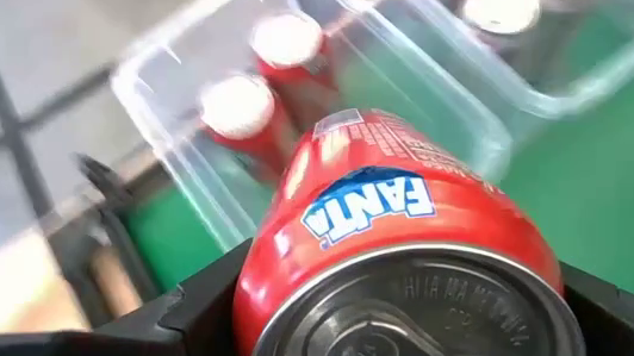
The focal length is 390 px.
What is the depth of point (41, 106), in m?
1.50
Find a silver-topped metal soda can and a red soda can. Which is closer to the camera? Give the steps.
Silver-topped metal soda can: at (499, 11), depth ≈ 31.1 cm
Red soda can: at (399, 304), depth ≈ 6.3 cm
Compare the depths: 6.3 < 31.1
Closer: red soda can
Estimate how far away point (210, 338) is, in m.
0.07
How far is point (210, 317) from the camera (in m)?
0.07
